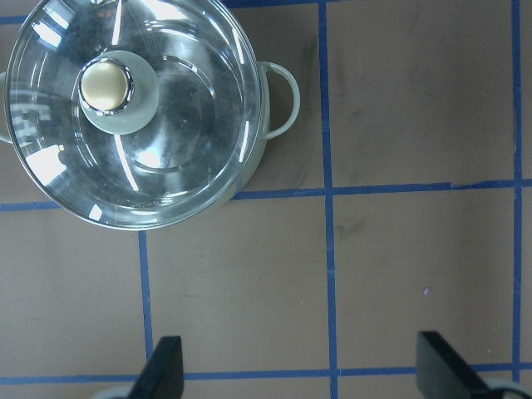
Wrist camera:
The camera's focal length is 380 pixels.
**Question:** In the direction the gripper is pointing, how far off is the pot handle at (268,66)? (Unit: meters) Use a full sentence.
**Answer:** Measured along the approach axis, the fingertips are short of the pot handle at (268,66) by 0.214 m.

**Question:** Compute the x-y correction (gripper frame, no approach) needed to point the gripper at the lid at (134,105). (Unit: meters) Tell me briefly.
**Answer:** It's 0.118 m to the left and 0.119 m up.

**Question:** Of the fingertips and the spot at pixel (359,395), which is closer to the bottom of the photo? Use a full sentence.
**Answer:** The spot at pixel (359,395) is nearer the bottom of the photo than the fingertips.

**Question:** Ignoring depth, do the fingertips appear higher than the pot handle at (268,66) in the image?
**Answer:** No.

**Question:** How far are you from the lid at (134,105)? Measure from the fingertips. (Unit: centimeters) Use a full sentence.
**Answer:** The Euclidean distance from the gripper fingertips to the lid at (134,105) is 22.7 cm.

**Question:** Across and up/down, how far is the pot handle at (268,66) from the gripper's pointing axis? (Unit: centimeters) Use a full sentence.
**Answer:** Move the gripper 1.2 cm to the left and 16.3 cm up.

